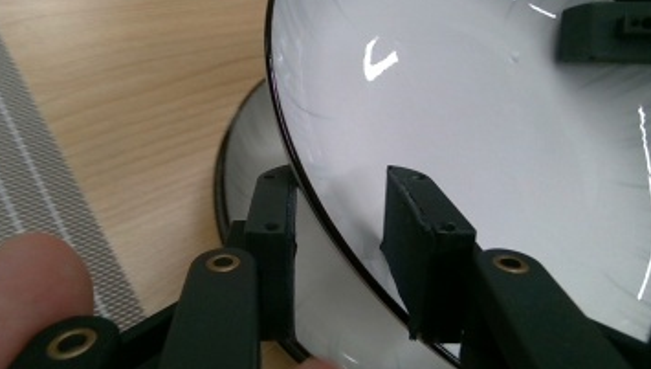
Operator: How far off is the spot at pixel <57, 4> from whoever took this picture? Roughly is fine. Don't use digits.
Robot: twenty-one centimetres
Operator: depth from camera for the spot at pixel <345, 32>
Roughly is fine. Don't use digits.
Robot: sixteen centimetres
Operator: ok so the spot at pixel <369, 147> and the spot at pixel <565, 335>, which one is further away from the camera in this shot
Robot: the spot at pixel <369, 147>
